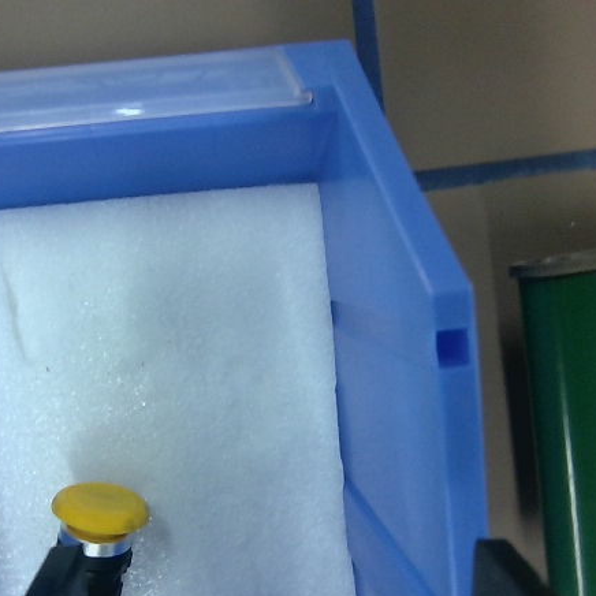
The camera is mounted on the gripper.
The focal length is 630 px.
Would moving the gripper ahead by 30 cm carry its fingertips past the white foam? (yes/no)
=> Yes.
Horizontally, is the white foam to the left or right of the gripper in the frame?
=> left
Is 3 cm of forward travel enough to carry the fingertips beyond the point where they line up with the yellow button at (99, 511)? (yes/no)
=> No.
which direction does the yellow button need to go to line up with the gripper, right or left as seen in the picture?
=> right
In the image, which vertical direction moves the gripper toward the white foam?
=> up
To put the white foam at the yellow button, which way in the frame must it move? Answer with up or down.
=> down
